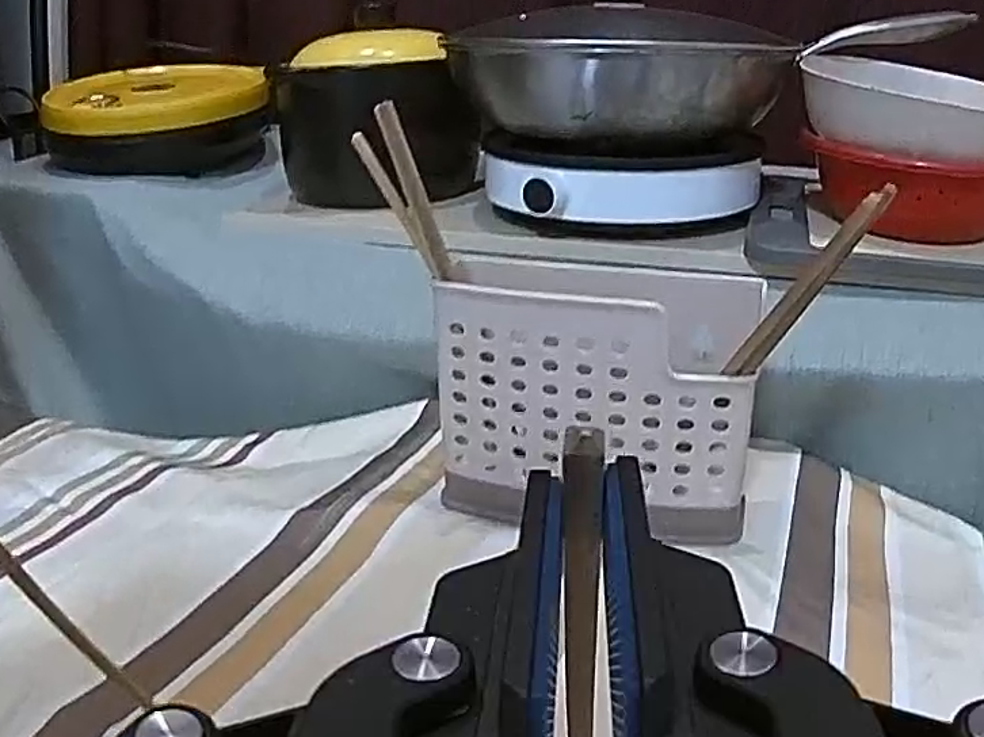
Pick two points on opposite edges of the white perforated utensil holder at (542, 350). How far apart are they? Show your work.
True size ≈ 18.1 cm
Opposite edges: (441, 390), (752, 411)
Size in the image = √((752 - 441)² + (411 - 390)²) = 312 px
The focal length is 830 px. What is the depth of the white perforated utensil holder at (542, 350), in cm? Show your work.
Depth = focal length × true size / size in the image = 830 × 18.1 / 312 = 48.2 cm
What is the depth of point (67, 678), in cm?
32.1
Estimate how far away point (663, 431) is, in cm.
45.6
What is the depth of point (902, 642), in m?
0.378
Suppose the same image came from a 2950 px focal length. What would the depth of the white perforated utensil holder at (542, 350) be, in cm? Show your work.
Depth = focal length × true size / size in the image = 2950 × 18.1 / 312 = 171.1 cm
